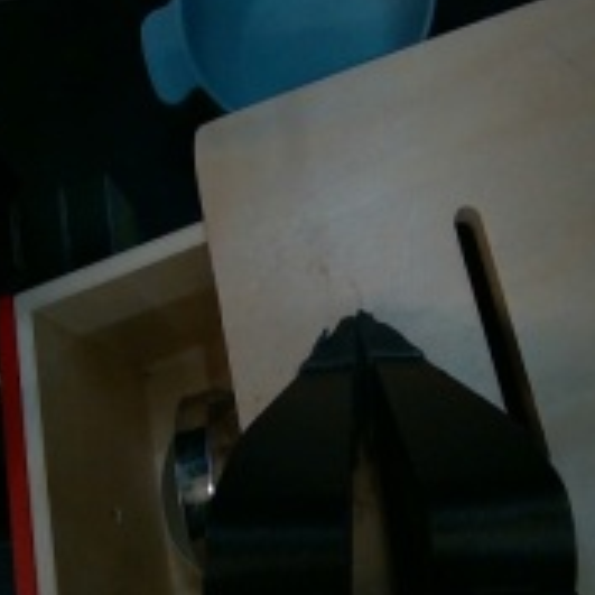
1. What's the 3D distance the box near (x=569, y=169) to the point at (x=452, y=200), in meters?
0.034 meters
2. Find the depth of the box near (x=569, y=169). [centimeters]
14.2 centimeters
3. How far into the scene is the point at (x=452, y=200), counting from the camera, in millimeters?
144 millimeters
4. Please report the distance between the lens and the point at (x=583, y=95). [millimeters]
145 millimeters
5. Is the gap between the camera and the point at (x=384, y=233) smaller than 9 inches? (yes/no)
yes
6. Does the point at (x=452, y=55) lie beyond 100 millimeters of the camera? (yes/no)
yes
